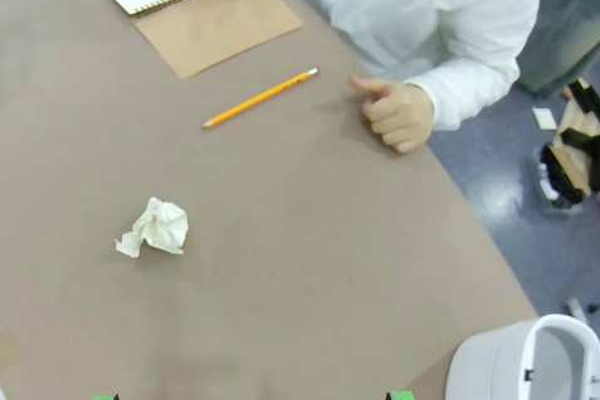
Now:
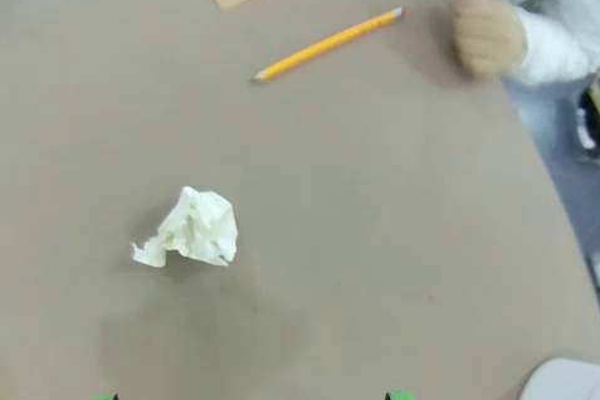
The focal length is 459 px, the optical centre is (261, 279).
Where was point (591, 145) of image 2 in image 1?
[555, 195]
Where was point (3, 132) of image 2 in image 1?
[22, 165]
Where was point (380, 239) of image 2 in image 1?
[304, 235]
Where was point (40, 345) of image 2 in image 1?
[40, 317]
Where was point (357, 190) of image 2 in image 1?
[283, 200]
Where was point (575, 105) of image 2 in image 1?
[537, 160]
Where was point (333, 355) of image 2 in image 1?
[270, 324]
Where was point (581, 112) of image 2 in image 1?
[543, 166]
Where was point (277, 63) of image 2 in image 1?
[220, 114]
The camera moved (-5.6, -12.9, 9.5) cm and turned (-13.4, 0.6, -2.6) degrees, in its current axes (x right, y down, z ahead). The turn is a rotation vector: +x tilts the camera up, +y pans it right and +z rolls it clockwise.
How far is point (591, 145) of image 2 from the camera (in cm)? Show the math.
Same point in image 1: (555, 195)
Lens distortion: too large to triangulate
Estimated depth ~ 136.0 cm
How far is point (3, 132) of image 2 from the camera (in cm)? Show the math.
Same point in image 1: (22, 165)
Lens distortion: too large to triangulate
Estimated depth ~ 33.7 cm
